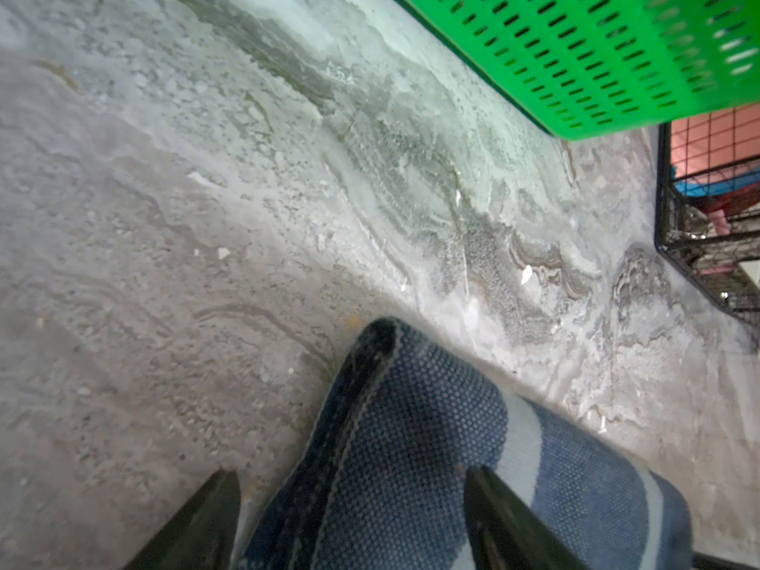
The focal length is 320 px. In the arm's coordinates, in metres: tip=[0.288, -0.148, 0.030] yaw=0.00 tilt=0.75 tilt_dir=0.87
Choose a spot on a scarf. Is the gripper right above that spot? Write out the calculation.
Scarf: pixel (422, 450)
Going straight down, the gripper lands at: (352, 478)
Error right in the picture ≈ 0.021 m
Error up in the picture ≈ 0.005 m
Picture right, in the arm's axes = (cos(yaw), sin(yaw)) = (cos(0.00), sin(0.00)) = (1.000, 0.000)
Picture up, in the arm's axes = (-sin(yaw), cos(yaw)) = (0.000, 1.000)
Move = error right × picture right + error up × picture up = 0.021 × (1.000, 0.000) + 0.005 × (0.000, 1.000) = (0.021, 0.005) m
New position = tip + move = (0.288, -0.148) + (0.021, 0.005) = (0.309, -0.143) m
Distance to move = √(0.021² + 0.005²) = 0.022 m
Lined up (within 0.02 m)? 0.022 ≥ 0.02, so no
